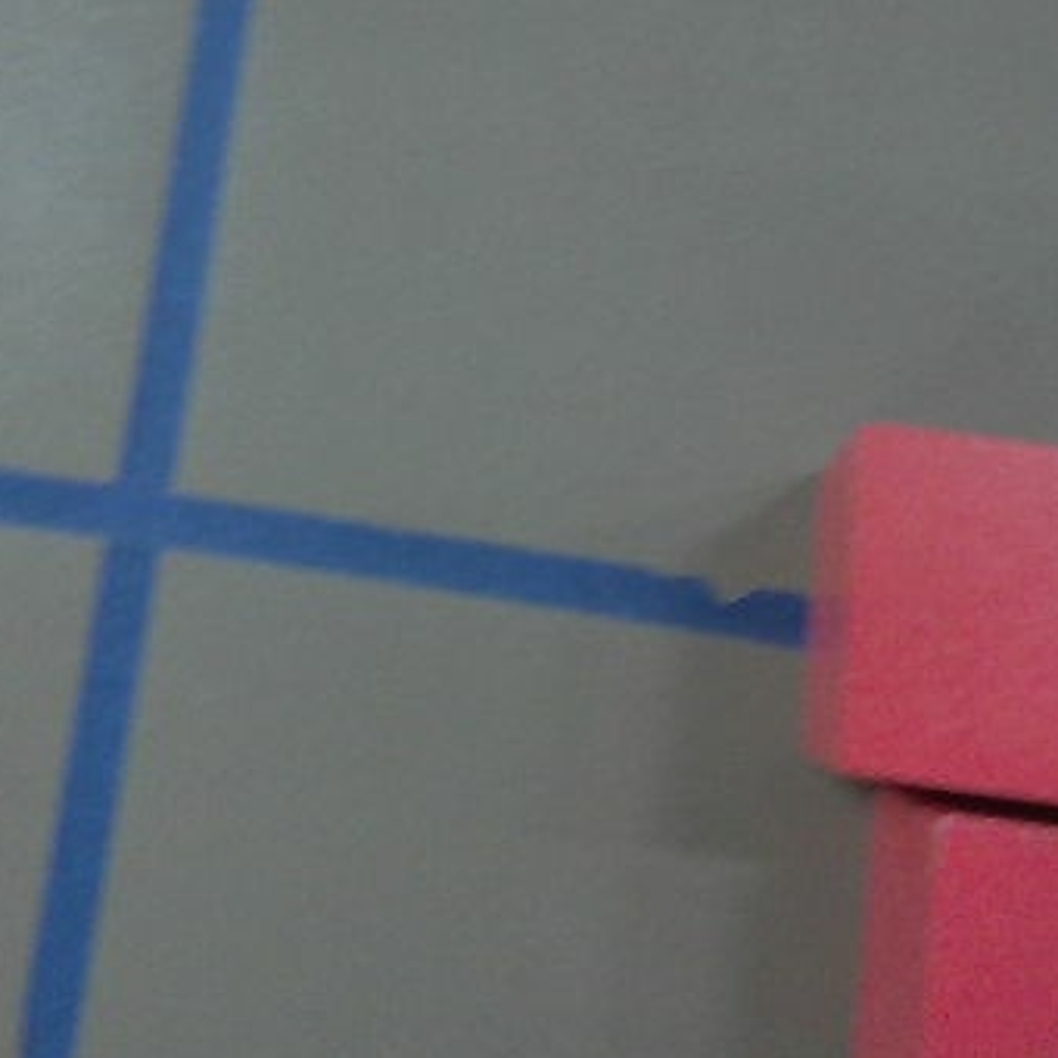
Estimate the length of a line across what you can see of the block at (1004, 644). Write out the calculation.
Real span ≈ 4.6 cm
Opposite edges: (985, 796), (1030, 447)
Span in pixels = √((1030 - 985)² + (796 - 447)²) = 352 px
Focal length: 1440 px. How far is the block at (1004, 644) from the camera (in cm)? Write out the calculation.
Distance from the camera = focal length · real span / span in pixels = 1440 · 4.6 / 352 = 18.8 cm
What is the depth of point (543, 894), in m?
0.231
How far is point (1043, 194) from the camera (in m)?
0.251
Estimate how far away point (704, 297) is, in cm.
24.7
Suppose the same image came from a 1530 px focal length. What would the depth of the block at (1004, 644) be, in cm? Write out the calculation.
Distance from the camera = focal length · real span / span in pixels = 1530 · 4.6 / 352 = 20.0 cm
